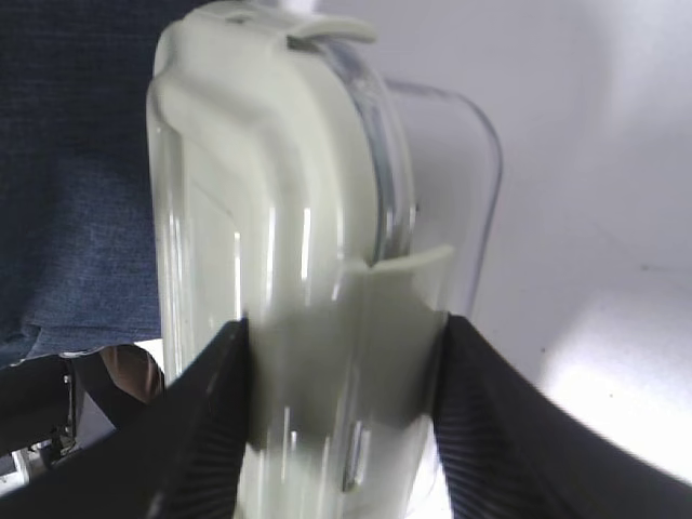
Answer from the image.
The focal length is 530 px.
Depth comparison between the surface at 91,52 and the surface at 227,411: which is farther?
The surface at 91,52

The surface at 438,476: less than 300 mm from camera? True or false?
True

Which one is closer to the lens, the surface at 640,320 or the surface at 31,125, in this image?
The surface at 640,320

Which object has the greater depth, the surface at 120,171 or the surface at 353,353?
The surface at 120,171

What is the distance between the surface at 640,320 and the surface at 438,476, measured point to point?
Approx. 93 mm

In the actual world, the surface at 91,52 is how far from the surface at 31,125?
Approx. 28 mm

